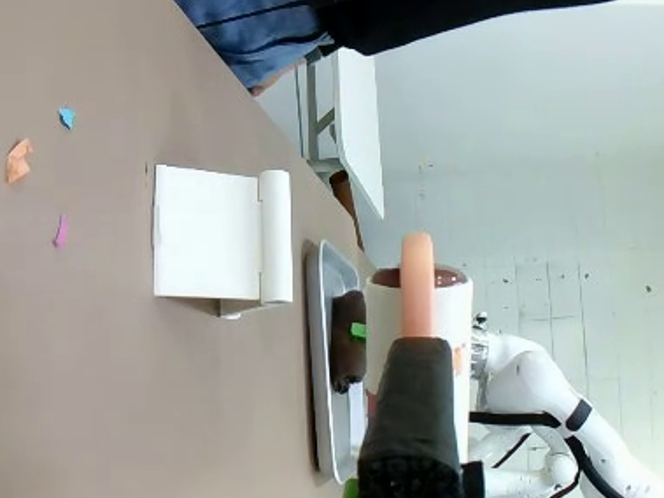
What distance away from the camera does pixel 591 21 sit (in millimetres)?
2665

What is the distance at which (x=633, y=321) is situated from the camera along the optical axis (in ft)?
12.181

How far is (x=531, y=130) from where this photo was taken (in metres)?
3.737

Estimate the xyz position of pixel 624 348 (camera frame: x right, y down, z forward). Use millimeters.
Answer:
(1847, 602, 3689)

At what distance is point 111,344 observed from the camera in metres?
0.396

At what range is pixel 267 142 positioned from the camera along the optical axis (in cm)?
76.8

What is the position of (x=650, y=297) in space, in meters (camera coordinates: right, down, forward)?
(2.041, 0.279, 3.718)

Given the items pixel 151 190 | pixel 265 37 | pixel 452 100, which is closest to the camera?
pixel 151 190

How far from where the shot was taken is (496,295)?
3.957 m

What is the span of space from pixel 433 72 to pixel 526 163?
118.2 cm

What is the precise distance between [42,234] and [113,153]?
0.103 metres

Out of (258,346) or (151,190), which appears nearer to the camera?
(151,190)

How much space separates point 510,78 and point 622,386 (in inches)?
79.47

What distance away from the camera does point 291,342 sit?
2.599 ft

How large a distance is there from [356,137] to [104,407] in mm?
1270

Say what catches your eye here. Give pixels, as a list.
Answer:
- lint roller (416,290)

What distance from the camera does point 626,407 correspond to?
3.603 meters

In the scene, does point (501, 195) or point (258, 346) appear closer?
point (258, 346)
